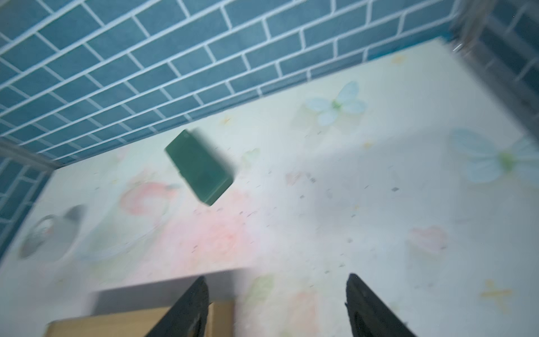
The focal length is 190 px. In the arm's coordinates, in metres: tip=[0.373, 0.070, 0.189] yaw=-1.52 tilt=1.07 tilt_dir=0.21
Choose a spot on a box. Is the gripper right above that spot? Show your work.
Box: at (116, 321)
Where the gripper would land: (312, 300)
Offset right in the picture ~ -0.250 m
Offset up in the picture ~ -0.017 m
Picture right, in the arm's axes = (cos(yaw), sin(yaw)) = (cos(-1.52), sin(-1.52)) = (0.051, -0.999)
Picture up, in the arm's axes = (-sin(yaw), cos(yaw)) = (0.999, 0.051)
Move = offset right * picture right + offset up * picture up = -0.250 * (0.051, -0.999) + (-0.017) * (0.999, 0.051) = (-0.030, 0.249) m
Target = tip + move = (0.373, 0.070) + (-0.030, 0.249) = (0.343, 0.319) m
Length of the move = sqrt((-0.030)**2 + 0.249**2) = 0.251 m
Lined up (within 0.02 m)? 0.251 >= 0.02, so no
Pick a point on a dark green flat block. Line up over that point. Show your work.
Dark green flat block: at (199, 168)
Where the gripper would land: (312, 300)
Offset right in the picture ~ -0.194 m
Offset up in the picture ~ 0.213 m
Picture right, in the arm's axes = (cos(yaw), sin(yaw)) = (cos(-1.52), sin(-1.52)) = (0.051, -0.999)
Picture up, in the arm's axes = (-sin(yaw), cos(yaw)) = (0.999, 0.051)
Move = offset right * picture right + offset up * picture up = -0.194 * (0.051, -0.999) + 0.213 * (0.999, 0.051) = (0.203, 0.205) m
Target = tip + move = (0.373, 0.070) + (0.203, 0.205) = (0.576, 0.275) m
Length of the move = sqrt(0.203**2 + 0.205**2) = 0.289 m
Lined up already (within 0.02 m)? 0.289 >= 0.02, so no
